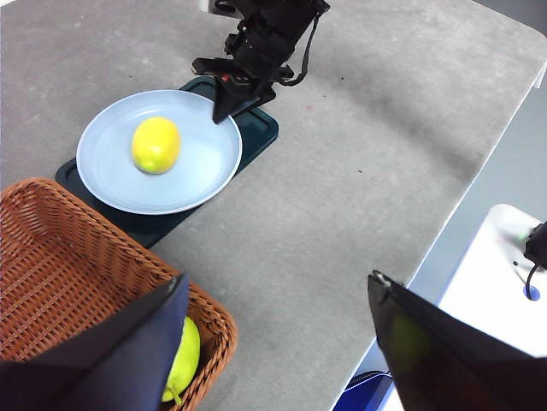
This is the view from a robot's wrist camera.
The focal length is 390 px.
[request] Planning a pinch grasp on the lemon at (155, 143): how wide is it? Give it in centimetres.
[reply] Around 5.9cm across.
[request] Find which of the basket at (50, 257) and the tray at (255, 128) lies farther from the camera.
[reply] The tray is the more distant one.
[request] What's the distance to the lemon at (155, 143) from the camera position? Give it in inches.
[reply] Estimated at 18.6in.
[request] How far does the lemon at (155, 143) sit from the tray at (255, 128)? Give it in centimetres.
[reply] 15.0cm
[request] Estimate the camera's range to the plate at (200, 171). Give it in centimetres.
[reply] Around 51.0cm.
